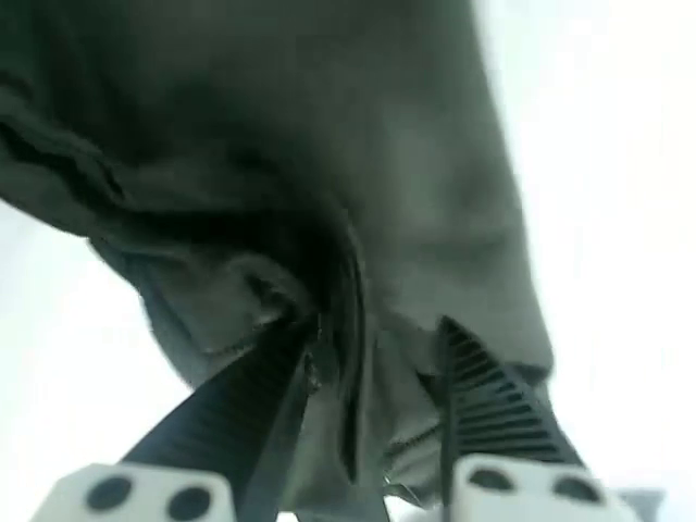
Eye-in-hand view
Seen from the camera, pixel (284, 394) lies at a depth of 101 millimetres.
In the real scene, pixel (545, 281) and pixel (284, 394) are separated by 97 millimetres, point to point.
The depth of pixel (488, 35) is 127 millimetres.
